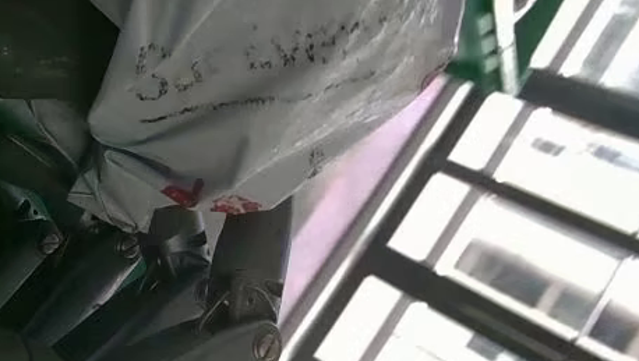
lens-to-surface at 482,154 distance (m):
3.56
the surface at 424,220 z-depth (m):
3.45
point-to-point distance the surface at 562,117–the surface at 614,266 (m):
0.91
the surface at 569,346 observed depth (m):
2.93
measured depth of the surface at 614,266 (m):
3.10
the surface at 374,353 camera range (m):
3.12
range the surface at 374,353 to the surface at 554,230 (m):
1.11
